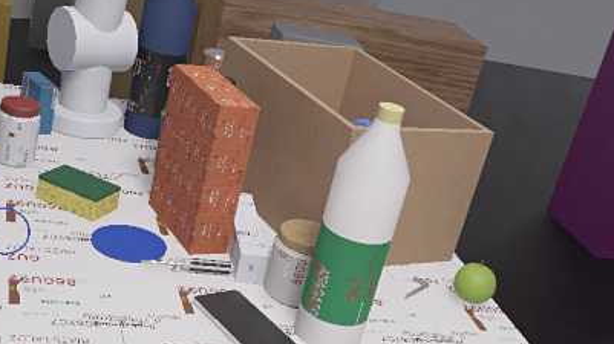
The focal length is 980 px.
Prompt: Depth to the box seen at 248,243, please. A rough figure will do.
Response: About 1.3 metres from the camera.

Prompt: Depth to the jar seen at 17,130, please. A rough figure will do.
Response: About 1.5 metres from the camera.

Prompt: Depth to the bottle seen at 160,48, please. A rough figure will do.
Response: About 1.7 metres from the camera.

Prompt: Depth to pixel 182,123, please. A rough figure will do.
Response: About 1.4 metres from the camera.

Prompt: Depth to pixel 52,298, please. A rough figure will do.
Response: About 1.2 metres from the camera.

